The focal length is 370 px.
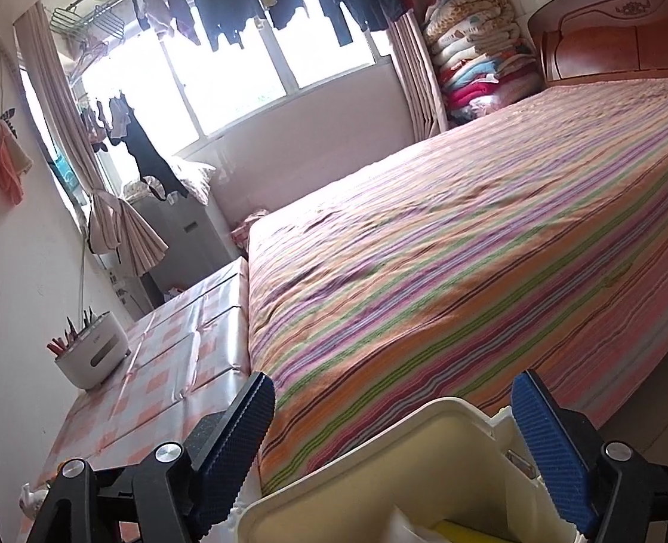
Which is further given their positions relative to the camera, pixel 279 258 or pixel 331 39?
pixel 331 39

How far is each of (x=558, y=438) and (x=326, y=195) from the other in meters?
1.311

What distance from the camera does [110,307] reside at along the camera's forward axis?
1.543 m

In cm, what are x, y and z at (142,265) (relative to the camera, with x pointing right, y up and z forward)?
(-103.7, 4.0, 178.8)

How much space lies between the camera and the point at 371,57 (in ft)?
8.734

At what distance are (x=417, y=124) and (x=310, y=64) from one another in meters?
1.014

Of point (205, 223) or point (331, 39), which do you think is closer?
point (205, 223)

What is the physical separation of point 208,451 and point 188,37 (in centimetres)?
273.7

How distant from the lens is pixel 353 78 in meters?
2.663

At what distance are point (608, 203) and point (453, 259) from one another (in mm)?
250

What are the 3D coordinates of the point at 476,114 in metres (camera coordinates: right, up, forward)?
(0.981, 1.142, 2.312)

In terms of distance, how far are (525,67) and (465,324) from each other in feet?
8.084

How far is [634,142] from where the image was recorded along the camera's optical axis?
0.536 metres

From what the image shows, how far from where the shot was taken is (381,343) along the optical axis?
1.237ft

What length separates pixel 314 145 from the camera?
2744 millimetres

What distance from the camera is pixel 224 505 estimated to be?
0.076 metres

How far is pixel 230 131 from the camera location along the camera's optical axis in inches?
101.49

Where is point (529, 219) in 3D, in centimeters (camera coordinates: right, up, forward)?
(26.8, 7.5, 45.5)

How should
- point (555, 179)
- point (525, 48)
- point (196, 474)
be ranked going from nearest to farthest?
point (196, 474) < point (555, 179) < point (525, 48)

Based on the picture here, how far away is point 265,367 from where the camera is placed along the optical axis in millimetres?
467

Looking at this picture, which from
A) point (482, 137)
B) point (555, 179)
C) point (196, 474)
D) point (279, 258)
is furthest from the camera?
point (482, 137)

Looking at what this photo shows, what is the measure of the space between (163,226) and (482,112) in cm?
222.8

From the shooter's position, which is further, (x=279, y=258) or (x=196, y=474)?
(x=279, y=258)
